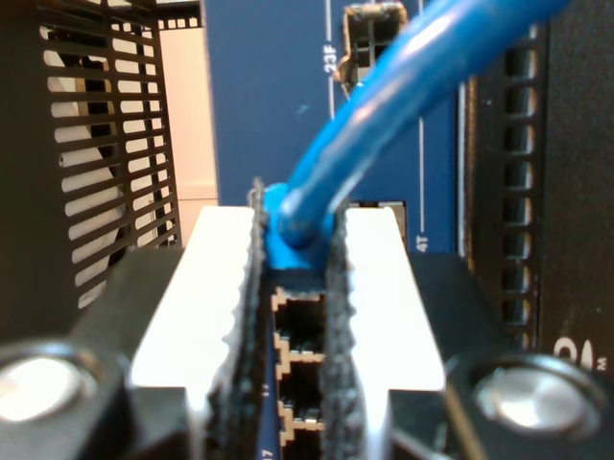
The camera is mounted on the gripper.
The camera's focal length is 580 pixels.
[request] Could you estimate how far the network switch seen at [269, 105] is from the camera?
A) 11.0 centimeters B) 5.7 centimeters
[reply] A) 11.0 centimeters
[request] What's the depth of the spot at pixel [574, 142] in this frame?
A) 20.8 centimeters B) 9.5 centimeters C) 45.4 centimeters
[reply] B) 9.5 centimeters
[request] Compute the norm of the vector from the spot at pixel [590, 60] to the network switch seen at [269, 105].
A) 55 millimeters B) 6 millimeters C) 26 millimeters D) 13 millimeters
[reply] A) 55 millimeters
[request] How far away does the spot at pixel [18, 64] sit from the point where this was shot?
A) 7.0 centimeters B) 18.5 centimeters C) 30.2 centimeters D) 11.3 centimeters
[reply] C) 30.2 centimeters
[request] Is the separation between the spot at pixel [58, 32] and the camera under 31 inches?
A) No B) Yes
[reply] B) Yes
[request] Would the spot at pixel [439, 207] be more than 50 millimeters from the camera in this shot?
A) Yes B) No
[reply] A) Yes
